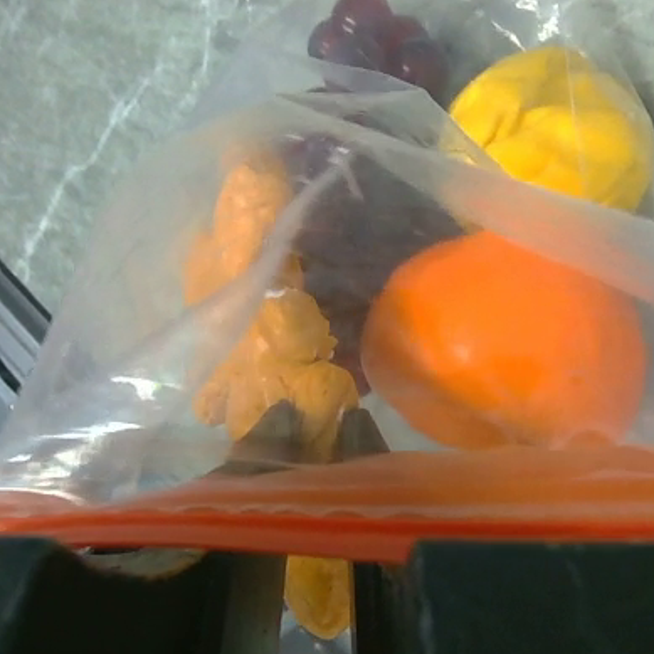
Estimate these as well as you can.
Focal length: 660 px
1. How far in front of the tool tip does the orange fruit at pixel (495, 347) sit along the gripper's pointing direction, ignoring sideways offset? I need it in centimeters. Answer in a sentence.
The axial distance from the jaws to the orange fruit at pixel (495, 347) is 2.2 cm.
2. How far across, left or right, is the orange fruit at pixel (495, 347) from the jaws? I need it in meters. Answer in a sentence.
The arm's lateral step to align the jaws with the orange fruit at pixel (495, 347) is 0.043 m right.
